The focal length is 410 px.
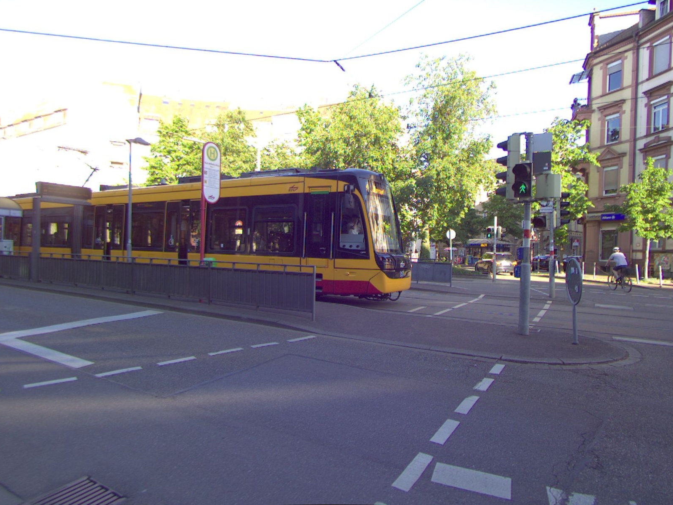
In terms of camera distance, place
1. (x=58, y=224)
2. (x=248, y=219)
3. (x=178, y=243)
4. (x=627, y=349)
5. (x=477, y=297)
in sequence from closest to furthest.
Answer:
(x=627, y=349) < (x=248, y=219) < (x=477, y=297) < (x=178, y=243) < (x=58, y=224)

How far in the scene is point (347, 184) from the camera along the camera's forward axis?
397 inches

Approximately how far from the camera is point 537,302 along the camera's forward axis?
11547 mm

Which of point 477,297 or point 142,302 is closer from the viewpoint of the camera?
point 142,302

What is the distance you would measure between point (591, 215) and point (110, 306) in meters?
32.6

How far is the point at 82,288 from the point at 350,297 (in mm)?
7155

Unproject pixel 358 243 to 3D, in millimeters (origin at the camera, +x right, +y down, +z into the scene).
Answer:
(533, -210, 10083)

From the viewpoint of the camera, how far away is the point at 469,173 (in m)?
23.8

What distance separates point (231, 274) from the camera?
8914mm

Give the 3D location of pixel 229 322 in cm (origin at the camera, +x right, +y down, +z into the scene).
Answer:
(-194, 122, 744)

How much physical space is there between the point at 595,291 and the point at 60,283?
57.7 feet

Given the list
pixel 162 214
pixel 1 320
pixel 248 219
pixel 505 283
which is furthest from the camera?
pixel 505 283

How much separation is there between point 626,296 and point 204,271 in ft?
43.1

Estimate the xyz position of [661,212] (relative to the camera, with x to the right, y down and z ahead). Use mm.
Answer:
(16934, -1985, 21755)

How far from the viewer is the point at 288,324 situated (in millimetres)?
7451

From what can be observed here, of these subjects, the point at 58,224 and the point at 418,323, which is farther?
the point at 58,224

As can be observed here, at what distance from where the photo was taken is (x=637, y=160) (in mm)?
28182

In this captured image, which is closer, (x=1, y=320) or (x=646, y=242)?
(x=1, y=320)

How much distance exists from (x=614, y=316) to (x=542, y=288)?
6.68m

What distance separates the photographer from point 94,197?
15392 millimetres

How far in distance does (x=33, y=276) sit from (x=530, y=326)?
14.4 m

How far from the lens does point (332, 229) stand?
1031 centimetres

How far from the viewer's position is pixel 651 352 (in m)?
5.79
